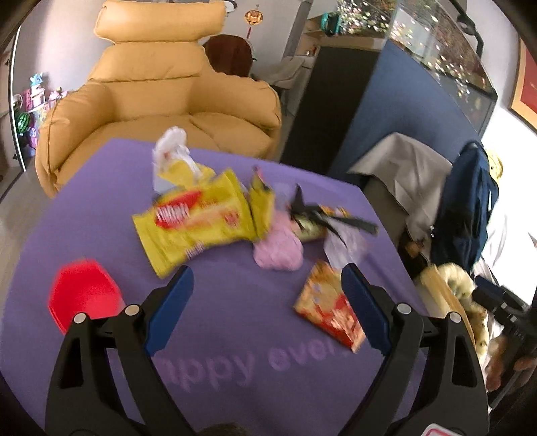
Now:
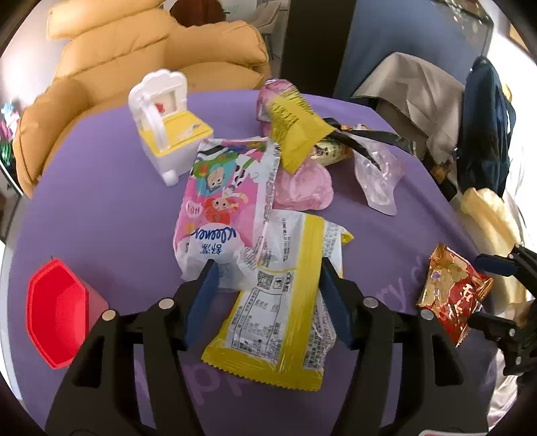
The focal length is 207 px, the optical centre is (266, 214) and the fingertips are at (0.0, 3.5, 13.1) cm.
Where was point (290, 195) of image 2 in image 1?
[271, 255]
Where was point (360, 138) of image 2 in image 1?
[336, 222]
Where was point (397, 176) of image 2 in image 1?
[362, 253]
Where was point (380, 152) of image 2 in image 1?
[351, 234]
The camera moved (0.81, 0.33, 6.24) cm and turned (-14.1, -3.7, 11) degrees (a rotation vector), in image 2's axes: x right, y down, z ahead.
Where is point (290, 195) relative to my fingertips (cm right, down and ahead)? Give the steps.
In image 1: (271, 255)
Lens distortion: small
With the camera's turn undone = (271, 255) rotated by (14.1, 3.7, -11) degrees = (287, 201)
Parallax in y = 201 - 195 = 6 px, too small to triangulate
Depth ≈ 15.1 cm
Right of the camera = (x - centre x) * depth / focal length = (290 - 266) * 15.1 / 207 = 1.8 cm
Down from the camera = (y - centre y) * depth / focal length = (195 - 214) * 15.1 / 207 = -1.4 cm
Offset = (right, down, depth) - fingertips = (1.8, -1.4, 15.1) - (0.0, 3.5, 13.1) = (1.8, -4.9, 2.0) cm
If I closed now, would that point be between the fingertips? no
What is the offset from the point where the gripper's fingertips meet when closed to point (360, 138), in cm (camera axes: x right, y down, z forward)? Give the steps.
In image 1: (336, 222)
Lens distortion: too large to triangulate
Depth ≈ 15.6 cm
Right of the camera ≈ 8.1 cm
Down from the camera ≈ -6.5 cm
Offset = (right, down, depth) - fingertips = (8.1, -6.5, 15.6) - (0.0, 3.5, 13.1) = (8.1, -10.0, 2.5) cm
If I closed now, would that point be between the fingertips? no
